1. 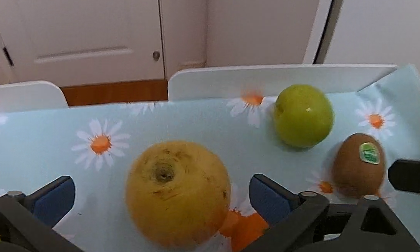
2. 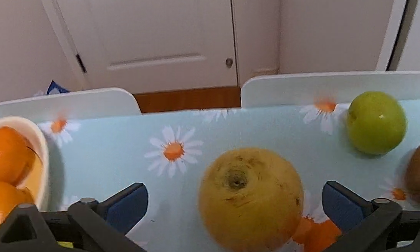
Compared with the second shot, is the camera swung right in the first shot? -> Yes
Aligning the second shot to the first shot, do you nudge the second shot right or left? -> Left
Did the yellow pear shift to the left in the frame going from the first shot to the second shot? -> No
